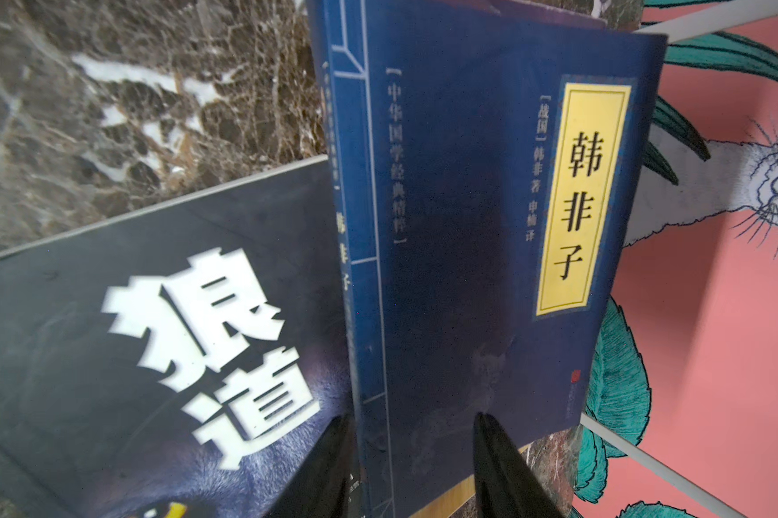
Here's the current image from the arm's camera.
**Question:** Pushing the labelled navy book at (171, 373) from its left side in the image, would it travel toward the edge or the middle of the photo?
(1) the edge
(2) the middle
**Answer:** (2)

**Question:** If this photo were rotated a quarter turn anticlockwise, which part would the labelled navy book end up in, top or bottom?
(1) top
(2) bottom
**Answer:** (2)

